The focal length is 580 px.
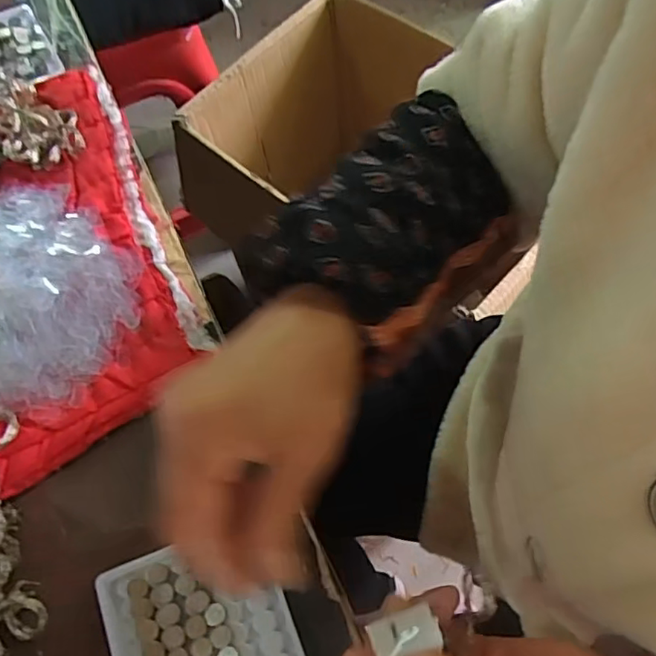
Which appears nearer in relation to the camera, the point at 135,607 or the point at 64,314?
the point at 135,607

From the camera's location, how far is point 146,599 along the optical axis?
0.999 ft

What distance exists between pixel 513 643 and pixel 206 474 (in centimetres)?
16.3

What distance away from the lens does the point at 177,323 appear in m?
0.40

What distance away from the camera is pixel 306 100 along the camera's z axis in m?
0.90

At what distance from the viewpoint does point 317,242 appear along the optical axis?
254 millimetres

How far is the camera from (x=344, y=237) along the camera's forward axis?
254 millimetres

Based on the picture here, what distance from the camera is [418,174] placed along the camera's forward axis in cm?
29.6

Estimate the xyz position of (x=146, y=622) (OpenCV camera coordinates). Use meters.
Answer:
(-0.097, 0.158, 0.298)

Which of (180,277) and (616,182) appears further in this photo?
(180,277)

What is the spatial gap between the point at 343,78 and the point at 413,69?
0.330 ft

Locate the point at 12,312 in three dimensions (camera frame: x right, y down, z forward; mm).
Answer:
(-201, -7, 394)

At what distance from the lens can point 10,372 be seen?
383 millimetres

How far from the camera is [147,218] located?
0.44m

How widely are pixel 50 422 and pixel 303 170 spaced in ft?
2.35

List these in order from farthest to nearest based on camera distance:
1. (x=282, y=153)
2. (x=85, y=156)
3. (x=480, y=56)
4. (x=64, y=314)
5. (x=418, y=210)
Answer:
(x=282, y=153) > (x=85, y=156) > (x=64, y=314) > (x=480, y=56) > (x=418, y=210)

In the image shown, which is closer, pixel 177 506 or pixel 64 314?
pixel 177 506

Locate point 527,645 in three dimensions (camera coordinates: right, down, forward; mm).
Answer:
(93, 147, 245)

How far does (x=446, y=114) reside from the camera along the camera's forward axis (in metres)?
0.33

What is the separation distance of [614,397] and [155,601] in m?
0.26

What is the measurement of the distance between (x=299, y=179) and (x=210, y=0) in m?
0.27

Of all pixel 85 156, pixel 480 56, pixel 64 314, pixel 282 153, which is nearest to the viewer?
pixel 480 56

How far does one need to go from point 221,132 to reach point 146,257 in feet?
1.68
